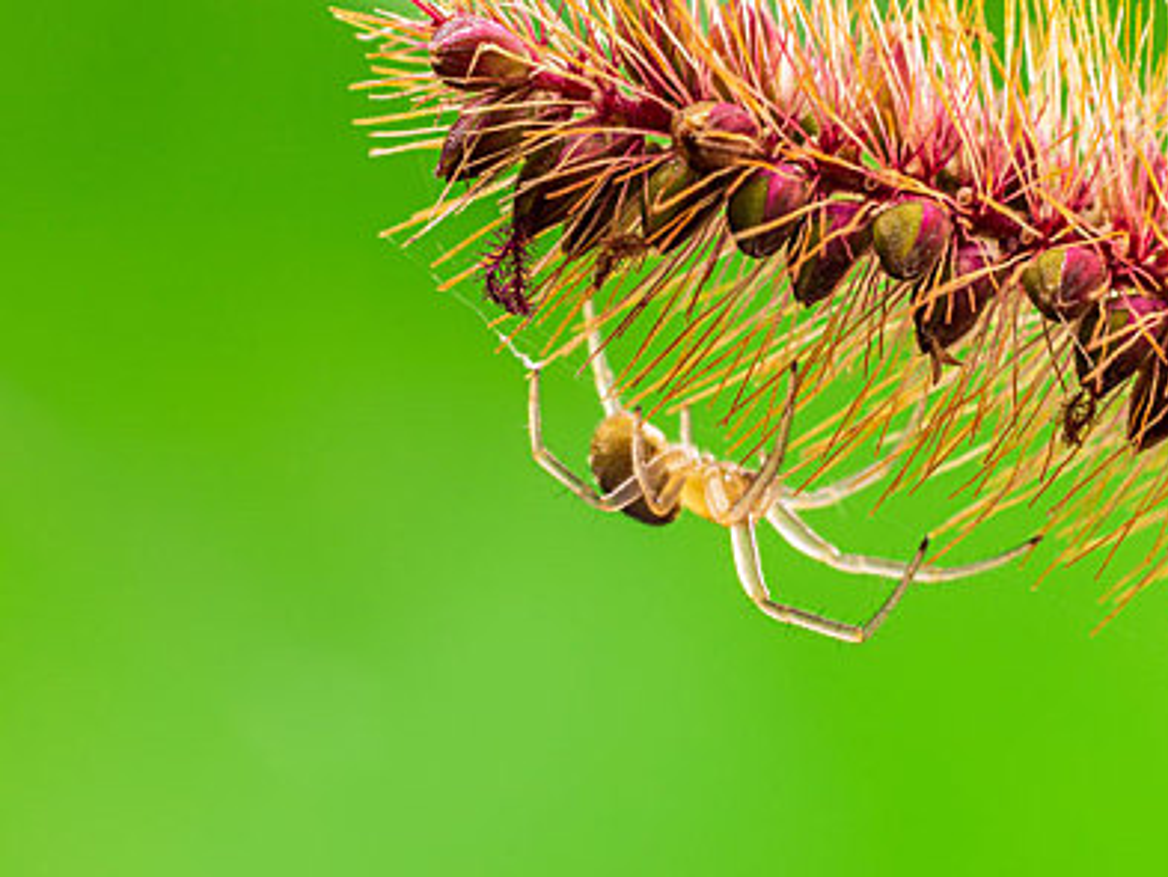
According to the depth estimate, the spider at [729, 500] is 0.100m from the camera.
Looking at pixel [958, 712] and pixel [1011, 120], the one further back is pixel [958, 712].
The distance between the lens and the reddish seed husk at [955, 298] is 0.073m.
